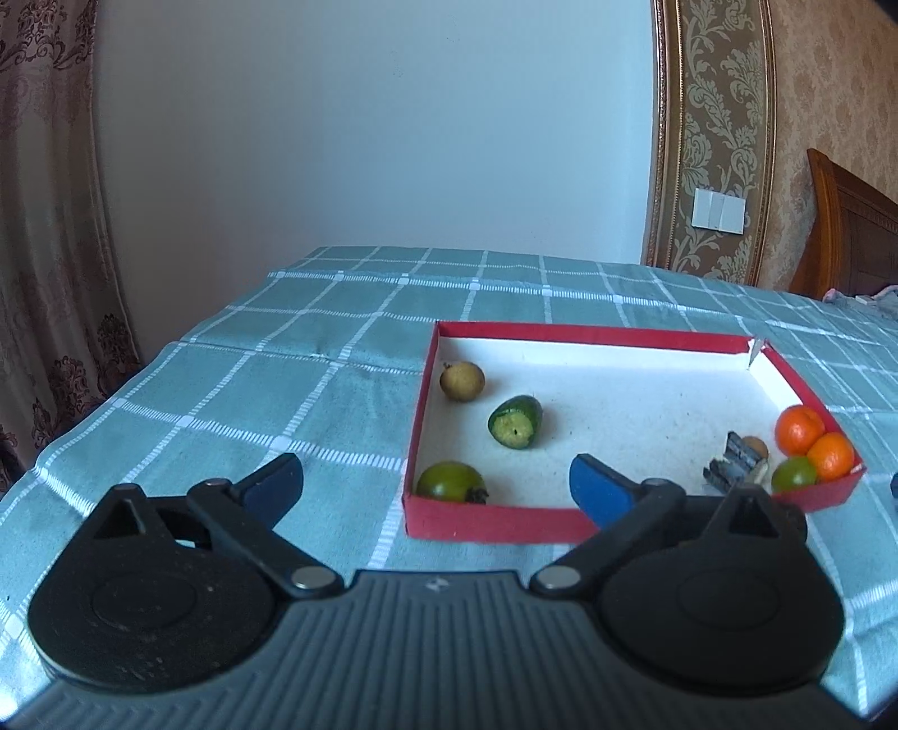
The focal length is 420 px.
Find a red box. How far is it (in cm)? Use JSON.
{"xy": [494, 520], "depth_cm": 17.9}
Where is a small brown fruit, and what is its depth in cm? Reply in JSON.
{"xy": [755, 447], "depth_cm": 20.9}
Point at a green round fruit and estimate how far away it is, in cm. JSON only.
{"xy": [450, 482], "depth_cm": 19.1}
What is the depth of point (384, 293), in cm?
49.4
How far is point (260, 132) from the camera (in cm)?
70.5
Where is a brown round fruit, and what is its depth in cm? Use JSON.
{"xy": [462, 381], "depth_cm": 28.9}
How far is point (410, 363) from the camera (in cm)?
35.1
